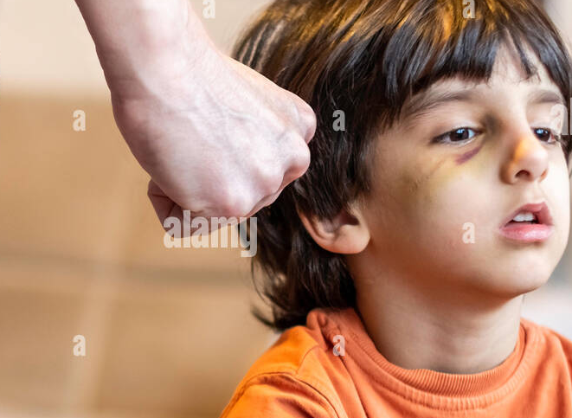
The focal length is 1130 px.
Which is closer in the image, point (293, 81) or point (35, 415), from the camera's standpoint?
point (293, 81)

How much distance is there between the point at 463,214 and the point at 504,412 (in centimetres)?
17

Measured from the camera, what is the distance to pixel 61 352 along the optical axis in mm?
2937

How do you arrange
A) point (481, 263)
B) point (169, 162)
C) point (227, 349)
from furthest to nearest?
point (227, 349)
point (481, 263)
point (169, 162)

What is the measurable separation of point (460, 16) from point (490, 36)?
1.2 inches

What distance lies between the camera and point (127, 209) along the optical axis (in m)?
3.12

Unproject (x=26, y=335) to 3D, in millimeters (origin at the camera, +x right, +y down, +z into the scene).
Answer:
(-685, 333, 2941)

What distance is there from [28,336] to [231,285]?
1.84 ft

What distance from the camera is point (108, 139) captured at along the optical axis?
3139 millimetres

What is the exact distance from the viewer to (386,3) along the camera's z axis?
0.94 meters

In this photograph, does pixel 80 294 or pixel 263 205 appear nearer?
pixel 263 205

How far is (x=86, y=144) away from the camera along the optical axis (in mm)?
3130

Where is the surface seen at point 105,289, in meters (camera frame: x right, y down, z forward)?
(-0.49, 0.22, 3.02)

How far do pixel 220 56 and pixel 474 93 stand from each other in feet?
0.96

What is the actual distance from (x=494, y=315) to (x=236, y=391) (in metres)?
0.22

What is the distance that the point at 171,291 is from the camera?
116 inches

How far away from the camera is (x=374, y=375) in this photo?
0.92 m

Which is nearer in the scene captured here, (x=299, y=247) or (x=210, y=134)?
(x=210, y=134)

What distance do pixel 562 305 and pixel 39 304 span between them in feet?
4.39

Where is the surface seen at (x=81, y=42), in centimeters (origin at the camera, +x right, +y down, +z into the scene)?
(-63, -52, 351)

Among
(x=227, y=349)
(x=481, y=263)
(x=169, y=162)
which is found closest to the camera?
(x=169, y=162)

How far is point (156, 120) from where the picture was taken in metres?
0.64

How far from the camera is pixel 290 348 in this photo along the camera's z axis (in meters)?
0.92
